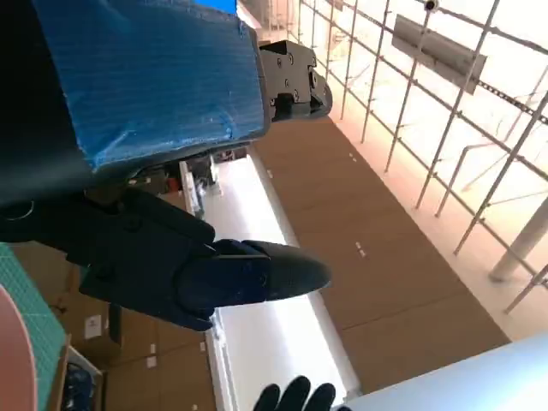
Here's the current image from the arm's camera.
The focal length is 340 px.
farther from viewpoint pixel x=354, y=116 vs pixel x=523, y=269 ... pixel x=354, y=116
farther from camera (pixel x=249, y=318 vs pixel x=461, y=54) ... pixel x=461, y=54
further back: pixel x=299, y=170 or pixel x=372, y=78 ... pixel x=372, y=78
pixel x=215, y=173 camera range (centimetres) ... 290
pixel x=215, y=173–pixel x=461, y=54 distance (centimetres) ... 218
